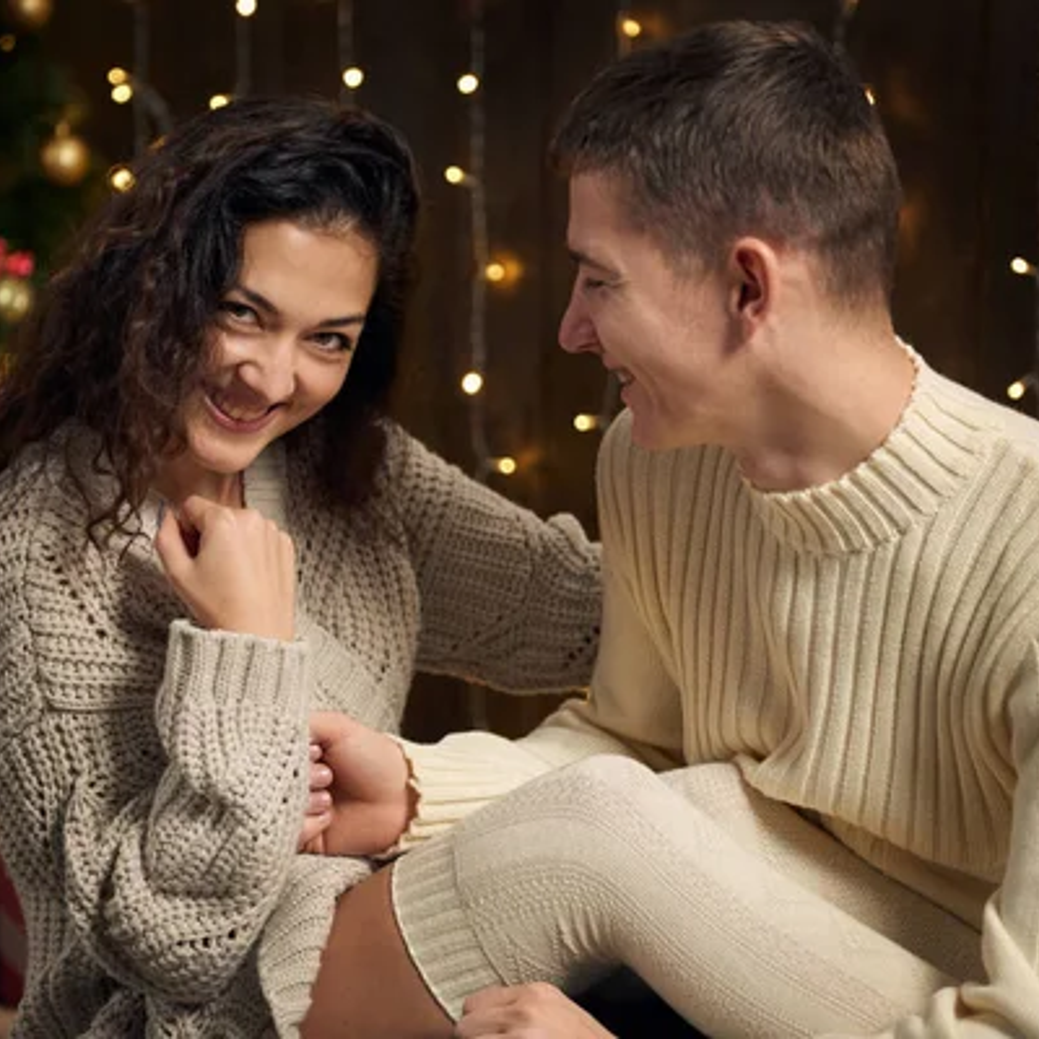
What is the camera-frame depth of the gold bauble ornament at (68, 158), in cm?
315.0
